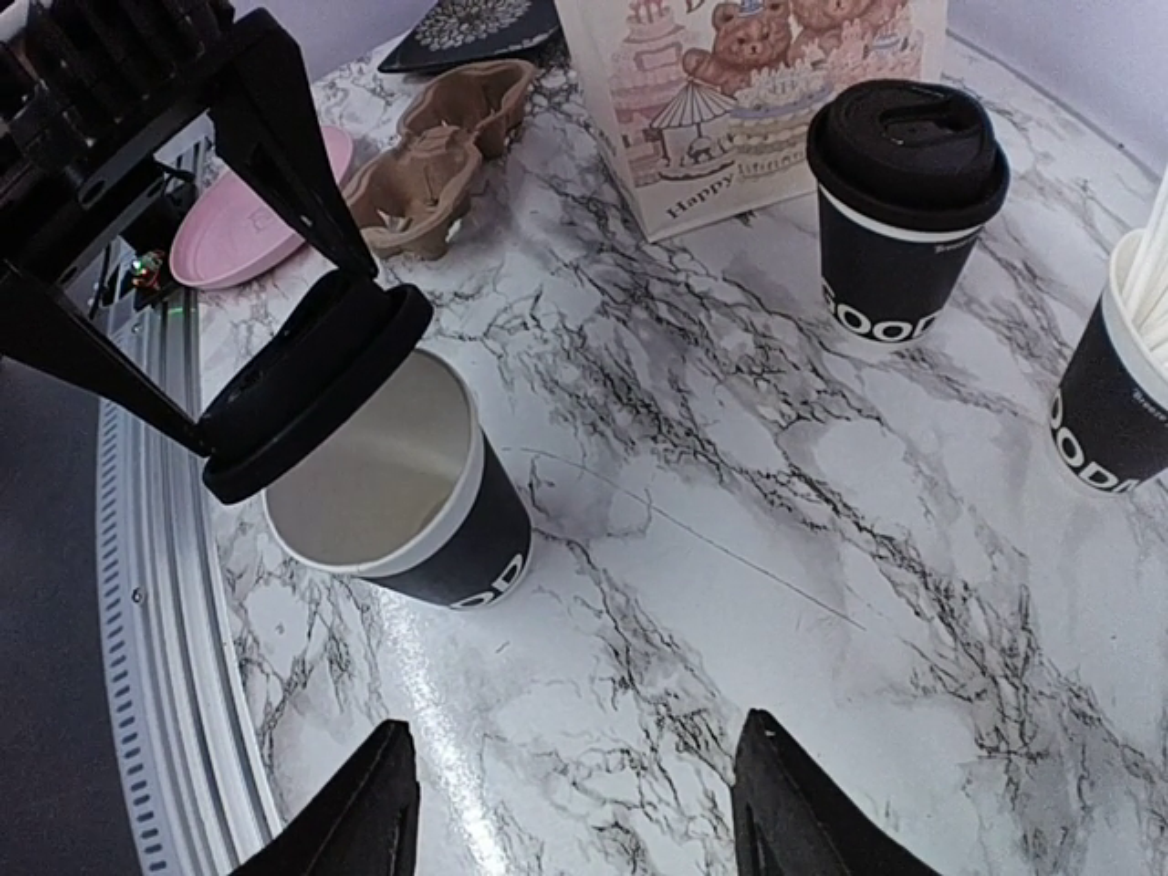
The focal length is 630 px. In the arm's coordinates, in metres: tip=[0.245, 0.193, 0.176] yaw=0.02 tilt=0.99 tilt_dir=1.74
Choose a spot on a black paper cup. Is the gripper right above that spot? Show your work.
Black paper cup: pixel (1108, 411)
Going straight down, the gripper lands at: (662, 754)
Gap right in the picture ≈ 0.201 m
Gap up in the picture ≈ 0.097 m
Picture right, in the arm's axes = (cos(yaw), sin(yaw)) = (cos(0.02), sin(0.02)) = (1.000, 0.020)
Picture up, in the arm's axes = (-sin(yaw), cos(yaw)) = (-0.020, 1.000)
Move = gap right * picture right + gap up * picture up = 0.201 * (1.000, 0.020) + 0.097 * (-0.020, 1.000) = (0.199, 0.101) m
New position = tip + move = (0.245, 0.193) + (0.199, 0.101) = (0.444, 0.294) m
Distance to move = sqrt(0.199^2 + 0.101^2) = 0.223 m
Lined up (within 0.02 m)? 0.223 >= 0.02, so no
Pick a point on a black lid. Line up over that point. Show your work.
Black lid: pixel (909, 154)
Going straight down, the gripper lands at: (662, 754)
Gap right in the picture ≈ 0.125 m
Gap up in the picture ≈ 0.190 m
Picture right, in the arm's axes = (cos(yaw), sin(yaw)) = (cos(0.02), sin(0.02)) = (1.000, 0.020)
Picture up, in the arm's axes = (-sin(yaw), cos(yaw)) = (-0.020, 1.000)
Move = gap right * picture right + gap up * picture up = 0.125 * (1.000, 0.020) + 0.190 * (-0.020, 1.000) = (0.121, 0.193) m
New position = tip + move = (0.245, 0.193) + (0.121, 0.193) = (0.366, 0.386) m
Distance to move = sqrt(0.121^2 + 0.193^2) = 0.228 m
Lined up to begin with (within 0.02 m)? 0.228 >= 0.02, so no
